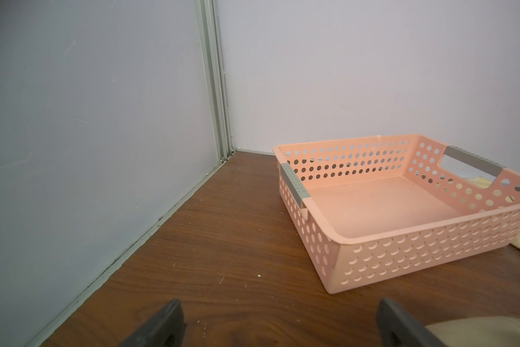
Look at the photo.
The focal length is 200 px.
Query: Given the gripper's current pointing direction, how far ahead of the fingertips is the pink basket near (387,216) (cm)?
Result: 19.9 cm
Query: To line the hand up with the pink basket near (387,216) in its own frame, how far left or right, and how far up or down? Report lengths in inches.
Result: 6.8 in right and 3.3 in down
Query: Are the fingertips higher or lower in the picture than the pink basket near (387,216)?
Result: lower
